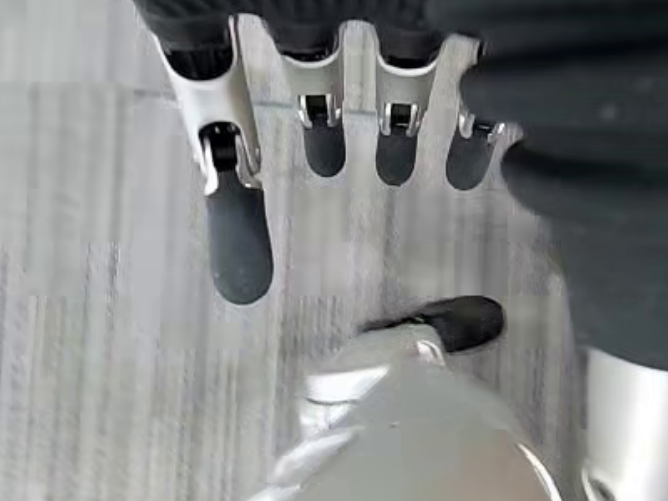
Q1. Give the 3D distance separating point (389, 75) and point (241, 351).
A1. Somewhere around 54.4 centimetres.

Q2. How far does point (86, 261) lie from the point of view of this shot?
A2. Roughly 67.6 centimetres.

Q3. In terms of depth, which comes first from the camera: point (436, 219) or point (389, 75)?
A3. Point (389, 75), I think.

Q4. Give me the range from the camera to point (249, 480).
A4. Depth: 64.4 centimetres.

Q5. Work out how far point (346, 251) is from the camera's viewpoint.
A5. Depth: 67.0 centimetres.

Q6. what is distance of point (79, 9) to the camera
A6. Close to 70.7 centimetres.

Q7. Tell me if point (241, 351) is nearer to the camera than 50 centimetres. (Y/N)
A7. N

Q8. how far is point (249, 480) from point (86, 261) in real life
A8. 34.2 centimetres

